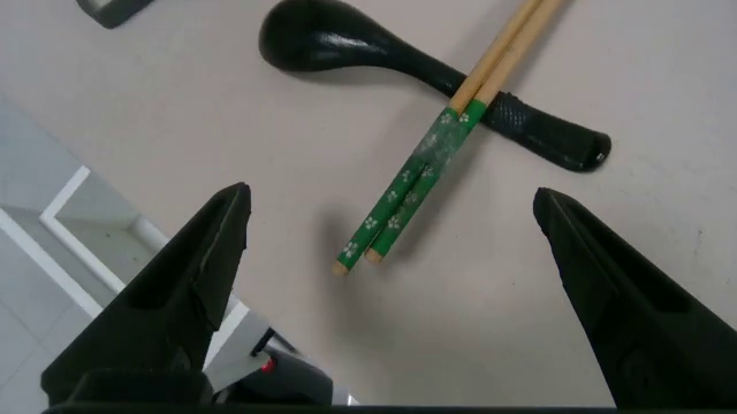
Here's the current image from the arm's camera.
[request] Which one's further back, the spot at pixel (477, 386) or the spot at pixel (312, 139)?
[reply] the spot at pixel (312, 139)
[request] what depth is the spot at pixel (627, 329) at
[reply] 82 mm
[request] In terms of distance to the camera, which is greater: the chopsticks near (461, 138) or the spot at pixel (28, 224)?
[reply] the spot at pixel (28, 224)
